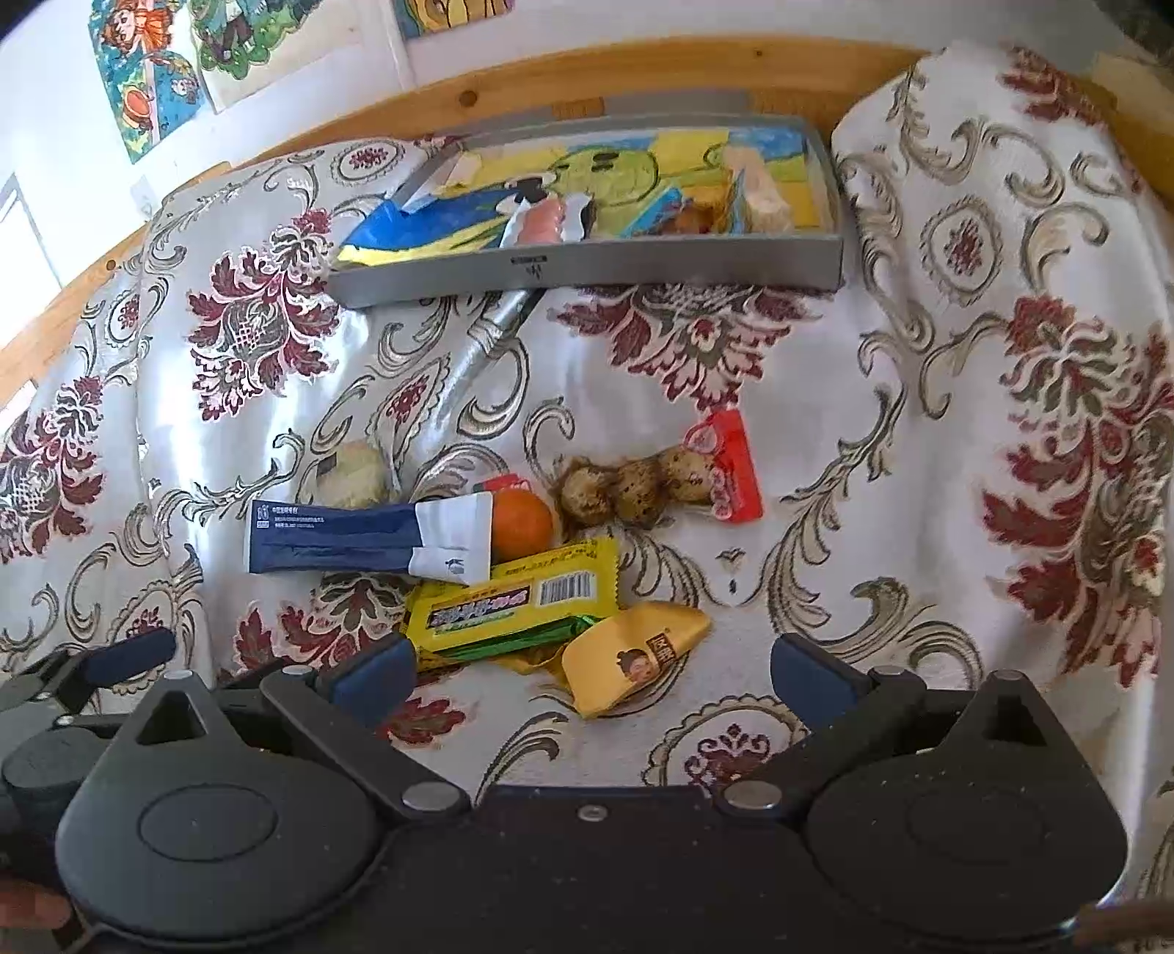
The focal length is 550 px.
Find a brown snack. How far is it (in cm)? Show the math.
Position in the image: (687, 475)
Opposite edges: (684, 448), (684, 503)
Size in the image = 503 − 448 = 55 px
Actual size ≈ 2.6 cm
Depth = focal length × actual size / size in the image = 550 × 2.6 / 55 = 26.0 cm
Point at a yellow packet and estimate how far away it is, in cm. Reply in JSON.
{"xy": [569, 581], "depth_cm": 23.1}
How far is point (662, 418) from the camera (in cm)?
28.0
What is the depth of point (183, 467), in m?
0.301
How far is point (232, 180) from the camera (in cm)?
37.9
